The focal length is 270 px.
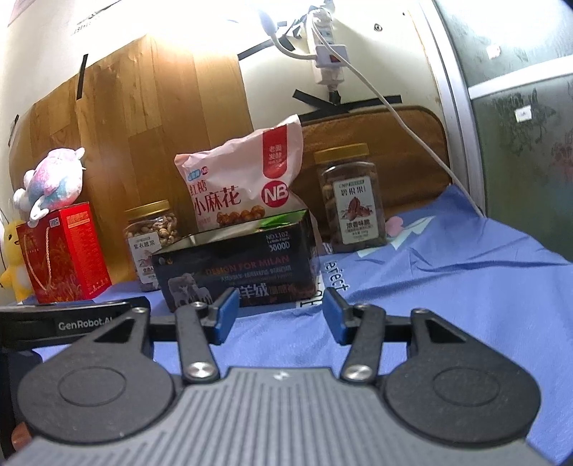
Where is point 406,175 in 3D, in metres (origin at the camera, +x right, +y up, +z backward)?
(0.250, 0.109, -0.478)

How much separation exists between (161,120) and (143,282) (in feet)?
1.045

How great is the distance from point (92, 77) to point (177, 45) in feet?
0.790

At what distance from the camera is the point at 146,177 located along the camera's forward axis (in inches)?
19.74

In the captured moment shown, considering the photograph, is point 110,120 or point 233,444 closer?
point 233,444

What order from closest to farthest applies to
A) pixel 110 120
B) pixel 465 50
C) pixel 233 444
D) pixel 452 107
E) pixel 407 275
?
pixel 233 444, pixel 407 275, pixel 465 50, pixel 452 107, pixel 110 120

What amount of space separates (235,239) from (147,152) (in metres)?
0.345

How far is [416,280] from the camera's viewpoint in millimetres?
247

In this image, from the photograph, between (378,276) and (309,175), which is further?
(309,175)

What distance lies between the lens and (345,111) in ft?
1.531

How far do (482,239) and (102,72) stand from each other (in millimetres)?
805

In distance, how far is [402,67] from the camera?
0.448 meters

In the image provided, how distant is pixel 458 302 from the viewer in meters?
0.196

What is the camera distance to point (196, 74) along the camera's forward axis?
1.475 feet

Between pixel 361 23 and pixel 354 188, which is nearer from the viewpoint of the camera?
pixel 354 188

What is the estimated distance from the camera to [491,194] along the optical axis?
39.6 centimetres

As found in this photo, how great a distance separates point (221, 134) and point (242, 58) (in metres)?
0.168

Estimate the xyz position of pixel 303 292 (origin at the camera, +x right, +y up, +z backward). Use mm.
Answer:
(27, -69, -293)

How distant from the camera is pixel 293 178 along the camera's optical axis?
0.421 meters

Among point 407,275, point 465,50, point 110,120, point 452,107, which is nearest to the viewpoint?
point 407,275

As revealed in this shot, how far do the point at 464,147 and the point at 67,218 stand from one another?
0.816 m

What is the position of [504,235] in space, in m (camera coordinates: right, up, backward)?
(0.307, -0.006, -0.271)

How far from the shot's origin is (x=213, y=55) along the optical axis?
44.3 cm
